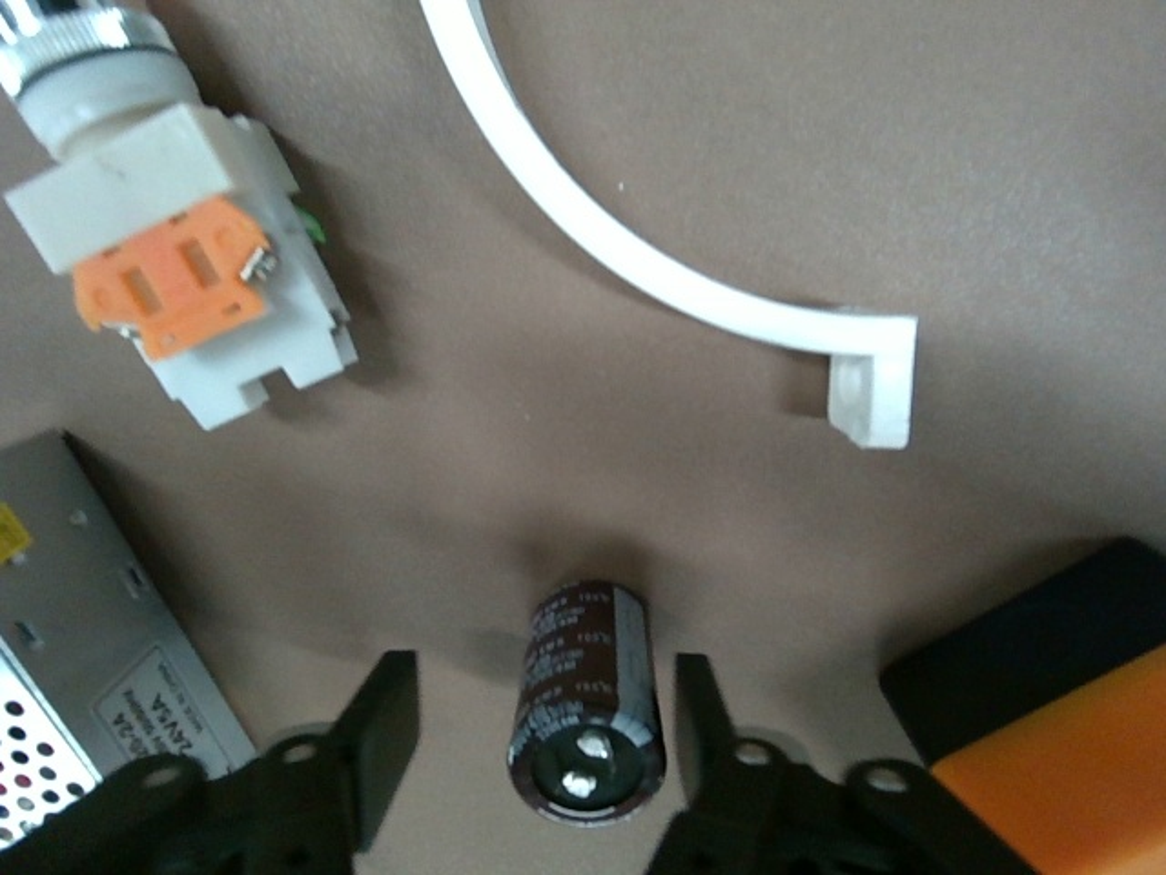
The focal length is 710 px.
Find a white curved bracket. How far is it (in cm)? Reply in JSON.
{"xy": [644, 263], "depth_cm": 12.0}
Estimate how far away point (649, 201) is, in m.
0.138
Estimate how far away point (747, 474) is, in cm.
15.7
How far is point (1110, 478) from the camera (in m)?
0.156
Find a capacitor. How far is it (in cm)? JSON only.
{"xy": [583, 700], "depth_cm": 12.9}
